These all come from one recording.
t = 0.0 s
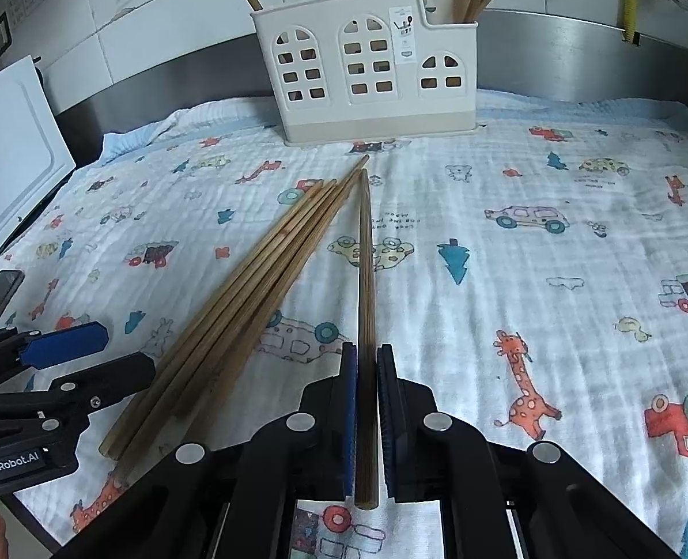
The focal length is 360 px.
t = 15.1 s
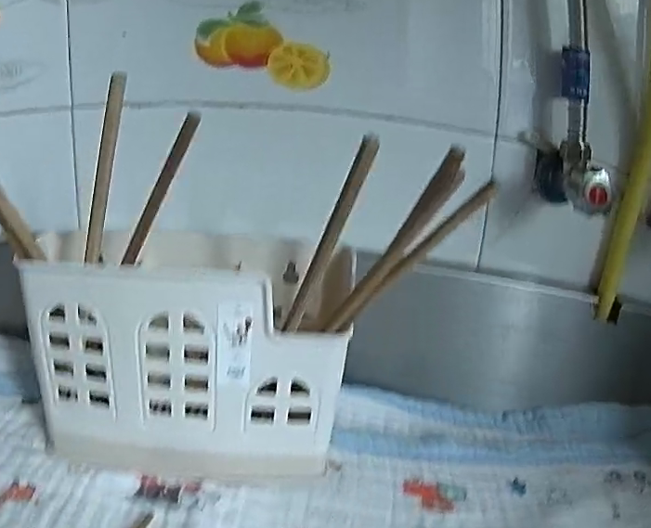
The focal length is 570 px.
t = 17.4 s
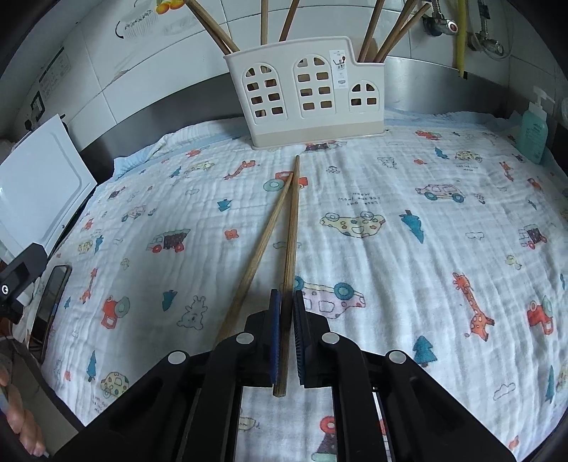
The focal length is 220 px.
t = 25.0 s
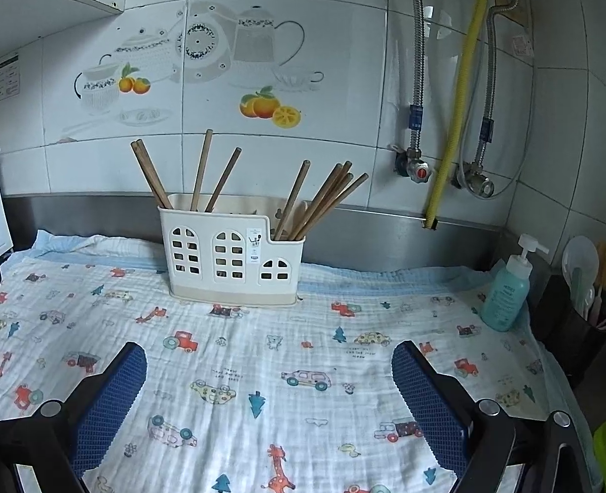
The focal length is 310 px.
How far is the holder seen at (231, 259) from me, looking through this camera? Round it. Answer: Roughly 39 cm.
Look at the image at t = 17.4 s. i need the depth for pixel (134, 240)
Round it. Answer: It's 21 cm away.
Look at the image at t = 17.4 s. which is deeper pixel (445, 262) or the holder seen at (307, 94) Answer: The holder seen at (307, 94) is farther.
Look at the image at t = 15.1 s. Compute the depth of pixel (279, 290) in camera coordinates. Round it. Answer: 36 cm from the camera.
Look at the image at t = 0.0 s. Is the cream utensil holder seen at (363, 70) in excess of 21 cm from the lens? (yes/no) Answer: yes
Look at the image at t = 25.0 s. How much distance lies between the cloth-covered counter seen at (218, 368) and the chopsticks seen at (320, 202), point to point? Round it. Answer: About 22 cm.
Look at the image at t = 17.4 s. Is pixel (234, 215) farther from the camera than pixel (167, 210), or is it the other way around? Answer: pixel (167, 210)
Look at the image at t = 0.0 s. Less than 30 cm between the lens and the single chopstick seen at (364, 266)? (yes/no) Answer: yes
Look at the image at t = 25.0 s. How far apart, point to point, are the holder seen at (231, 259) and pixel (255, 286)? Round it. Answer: Best guess: 5 cm.
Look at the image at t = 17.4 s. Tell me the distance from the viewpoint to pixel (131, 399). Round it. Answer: Looks like 4 cm.
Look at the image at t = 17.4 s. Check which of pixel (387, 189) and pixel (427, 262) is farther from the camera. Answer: Pixel (387, 189), by depth.
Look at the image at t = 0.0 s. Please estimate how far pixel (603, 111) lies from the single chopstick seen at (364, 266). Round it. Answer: About 39 cm.
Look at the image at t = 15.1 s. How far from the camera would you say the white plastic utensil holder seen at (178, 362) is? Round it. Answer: 31 cm or so.
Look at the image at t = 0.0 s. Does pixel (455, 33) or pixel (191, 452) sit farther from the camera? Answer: Pixel (455, 33), I'd say.
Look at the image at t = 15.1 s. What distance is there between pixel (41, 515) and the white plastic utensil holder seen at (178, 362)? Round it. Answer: It comes to 12 cm.
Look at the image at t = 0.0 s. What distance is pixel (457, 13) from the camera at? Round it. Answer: Depth: 25 cm.
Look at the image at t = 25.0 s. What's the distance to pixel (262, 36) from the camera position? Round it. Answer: About 40 cm.
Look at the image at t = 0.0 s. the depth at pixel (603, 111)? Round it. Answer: Around 31 cm.
